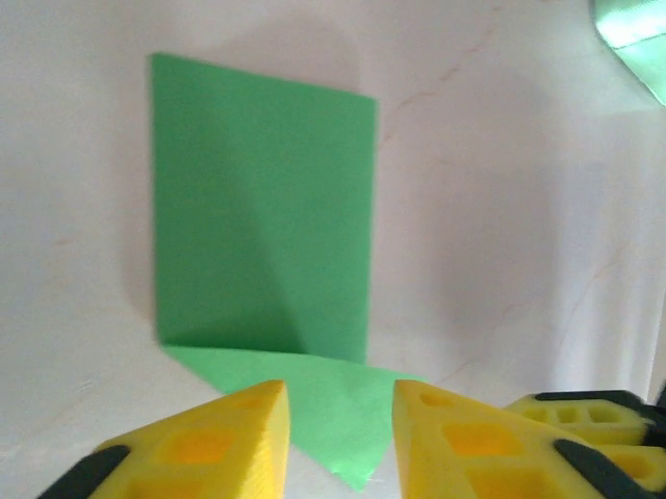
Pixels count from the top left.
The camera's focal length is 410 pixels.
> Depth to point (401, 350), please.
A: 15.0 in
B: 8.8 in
B
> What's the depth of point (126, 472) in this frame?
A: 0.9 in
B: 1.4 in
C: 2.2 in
C
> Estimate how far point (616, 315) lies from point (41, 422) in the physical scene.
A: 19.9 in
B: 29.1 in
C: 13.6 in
A
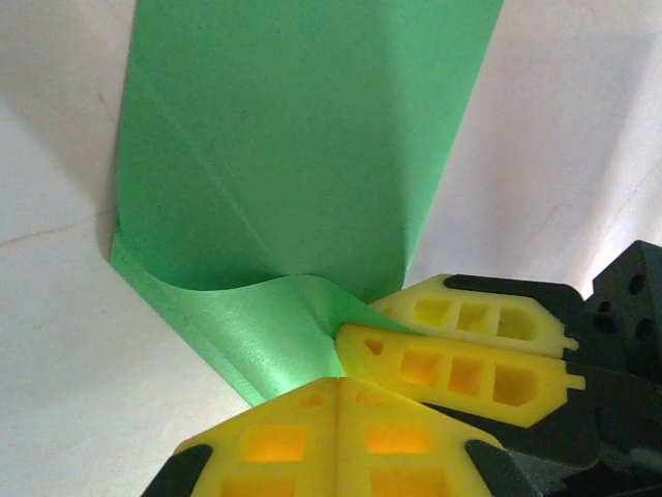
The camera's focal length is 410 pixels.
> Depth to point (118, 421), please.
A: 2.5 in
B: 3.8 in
B
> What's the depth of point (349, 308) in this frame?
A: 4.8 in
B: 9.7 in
A
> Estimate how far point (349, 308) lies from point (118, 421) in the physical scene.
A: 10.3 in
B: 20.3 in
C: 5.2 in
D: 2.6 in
D
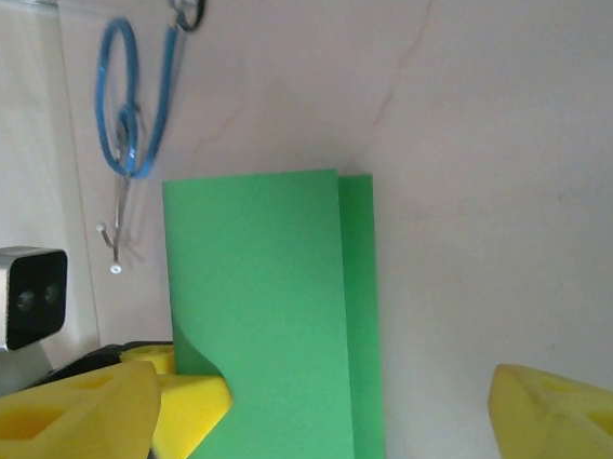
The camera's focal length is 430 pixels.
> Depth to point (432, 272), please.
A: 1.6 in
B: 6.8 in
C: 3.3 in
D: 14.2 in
B
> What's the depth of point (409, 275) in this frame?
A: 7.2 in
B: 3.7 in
A
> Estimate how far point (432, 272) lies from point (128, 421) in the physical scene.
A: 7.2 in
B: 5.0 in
B
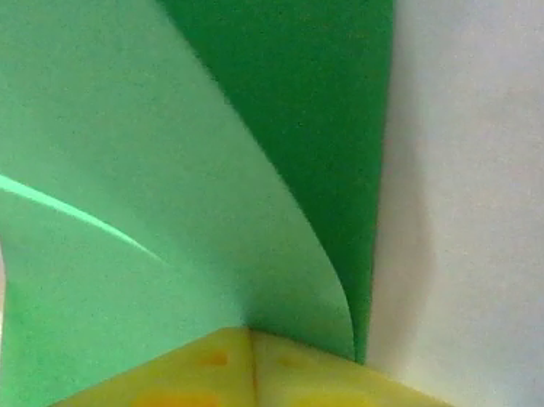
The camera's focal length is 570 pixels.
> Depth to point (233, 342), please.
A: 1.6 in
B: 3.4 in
B
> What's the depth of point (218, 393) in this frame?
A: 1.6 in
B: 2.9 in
B
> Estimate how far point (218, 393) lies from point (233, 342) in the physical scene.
0.5 in.
